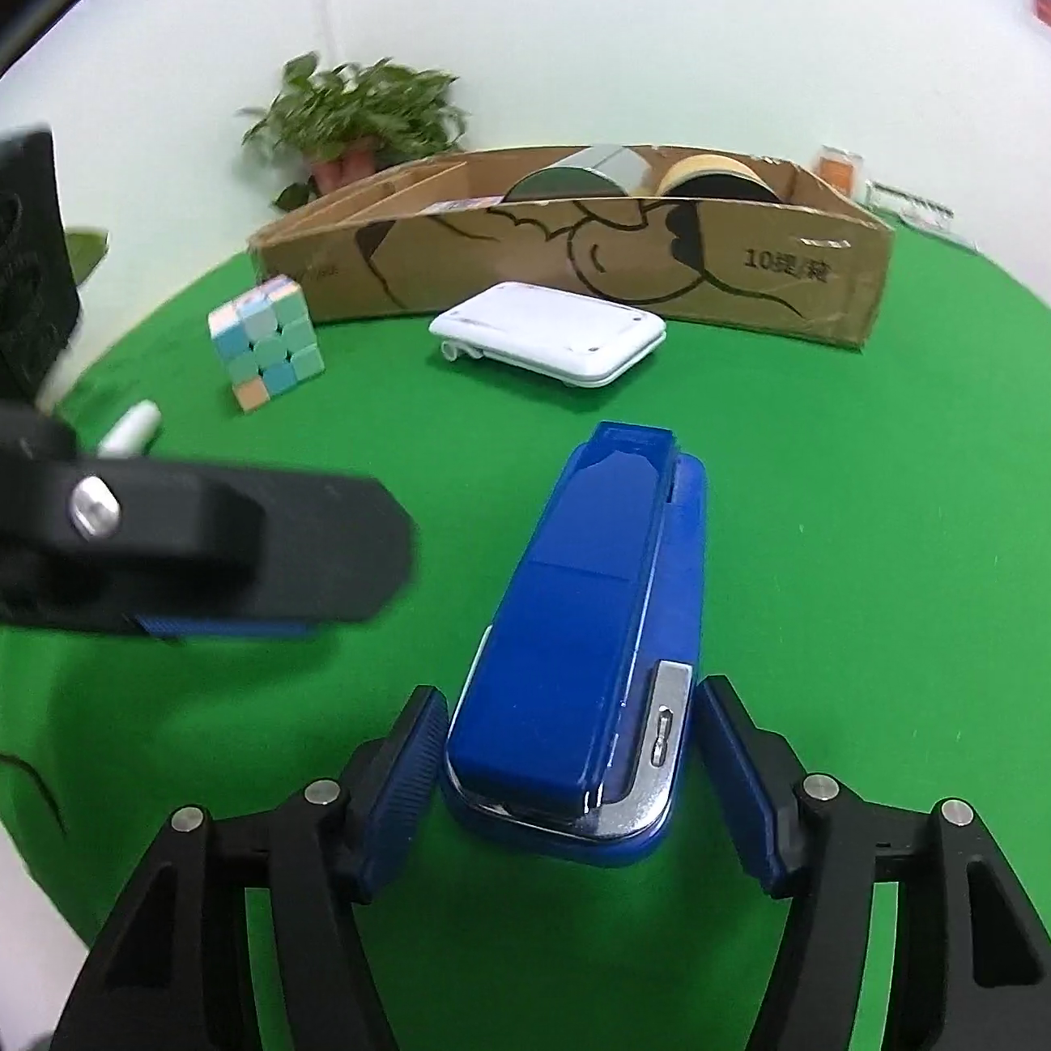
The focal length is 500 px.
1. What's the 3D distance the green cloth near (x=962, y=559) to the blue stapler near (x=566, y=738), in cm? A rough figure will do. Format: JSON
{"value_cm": 17}
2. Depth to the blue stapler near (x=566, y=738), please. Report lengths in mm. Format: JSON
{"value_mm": 98}
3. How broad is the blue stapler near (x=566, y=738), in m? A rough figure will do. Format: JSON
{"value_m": 0.05}
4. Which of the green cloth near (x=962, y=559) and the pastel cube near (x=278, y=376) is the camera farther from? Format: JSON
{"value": "pastel cube"}
